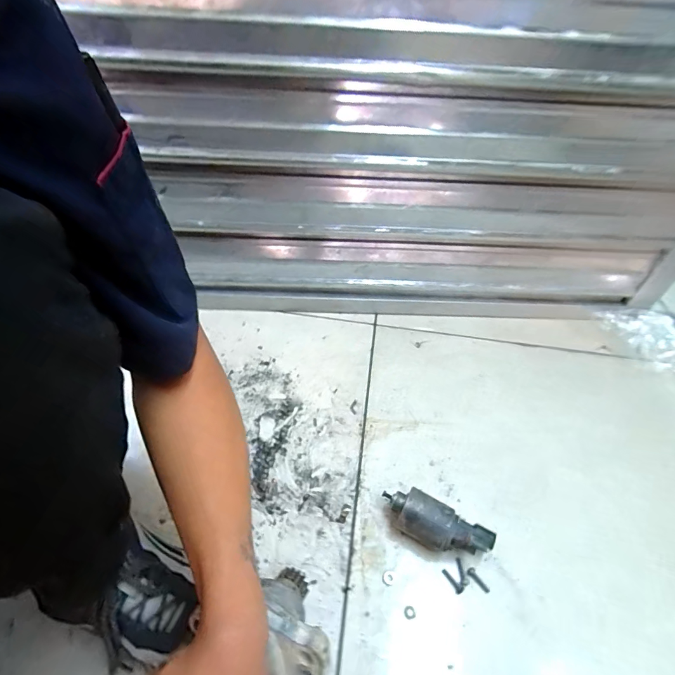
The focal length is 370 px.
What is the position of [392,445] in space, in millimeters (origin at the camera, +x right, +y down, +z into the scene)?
(83, 162, 554)

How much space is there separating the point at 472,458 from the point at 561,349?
0.32 metres

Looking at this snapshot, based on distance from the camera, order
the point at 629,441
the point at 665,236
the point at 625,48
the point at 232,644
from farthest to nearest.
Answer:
the point at 665,236, the point at 629,441, the point at 625,48, the point at 232,644

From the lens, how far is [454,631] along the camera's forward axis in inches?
15.92

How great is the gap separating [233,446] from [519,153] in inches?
22.22

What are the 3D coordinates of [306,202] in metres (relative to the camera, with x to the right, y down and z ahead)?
(-0.051, -0.219, 0.596)

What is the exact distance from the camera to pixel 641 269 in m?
0.68

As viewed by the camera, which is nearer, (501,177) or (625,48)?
(625,48)

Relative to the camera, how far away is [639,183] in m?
0.57

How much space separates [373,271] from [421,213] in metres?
0.14

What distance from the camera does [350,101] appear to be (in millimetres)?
501

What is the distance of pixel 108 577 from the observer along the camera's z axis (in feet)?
1.12

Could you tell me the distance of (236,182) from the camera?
1.862 ft

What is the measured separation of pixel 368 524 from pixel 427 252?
1.526 ft

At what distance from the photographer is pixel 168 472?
0.28 m

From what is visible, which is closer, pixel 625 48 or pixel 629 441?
pixel 625 48

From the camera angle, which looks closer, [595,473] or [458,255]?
[595,473]

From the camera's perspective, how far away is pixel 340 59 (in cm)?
45.6

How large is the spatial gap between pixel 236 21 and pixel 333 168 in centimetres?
20.5

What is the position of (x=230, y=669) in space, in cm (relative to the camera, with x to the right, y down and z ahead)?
(-6.5, 20.2, 22.3)

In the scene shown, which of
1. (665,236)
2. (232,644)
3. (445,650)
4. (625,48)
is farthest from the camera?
(665,236)

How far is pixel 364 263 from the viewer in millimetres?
679

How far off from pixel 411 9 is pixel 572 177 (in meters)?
0.34
